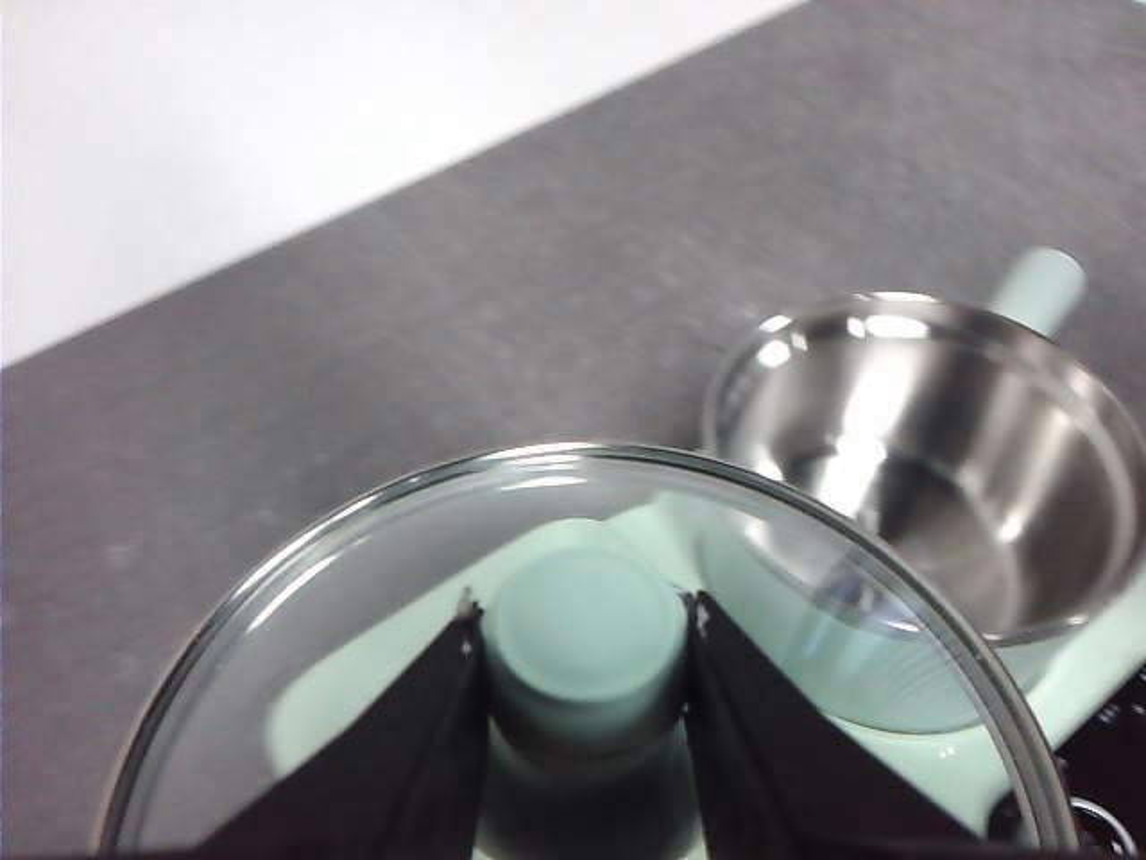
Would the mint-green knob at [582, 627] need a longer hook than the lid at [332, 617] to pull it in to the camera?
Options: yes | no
no
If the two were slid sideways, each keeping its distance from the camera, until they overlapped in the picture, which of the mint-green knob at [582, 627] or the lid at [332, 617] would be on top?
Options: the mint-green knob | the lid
the mint-green knob
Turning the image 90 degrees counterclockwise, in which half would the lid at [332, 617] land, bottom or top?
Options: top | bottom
bottom
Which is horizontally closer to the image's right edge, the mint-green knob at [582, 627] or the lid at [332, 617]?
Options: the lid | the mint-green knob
the mint-green knob
